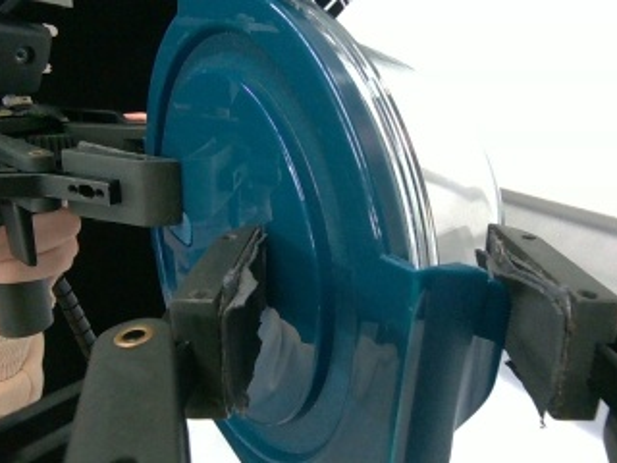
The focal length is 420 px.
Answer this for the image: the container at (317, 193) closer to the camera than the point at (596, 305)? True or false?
False
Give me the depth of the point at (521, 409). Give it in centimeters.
Approx. 30.1 centimeters
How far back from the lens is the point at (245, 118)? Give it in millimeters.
Approx. 98 millimeters
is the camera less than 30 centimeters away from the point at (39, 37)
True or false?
True
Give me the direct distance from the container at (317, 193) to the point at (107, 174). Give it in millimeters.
Approx. 94 millimeters
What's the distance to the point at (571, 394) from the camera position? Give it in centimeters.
Approx. 6.4 centimeters
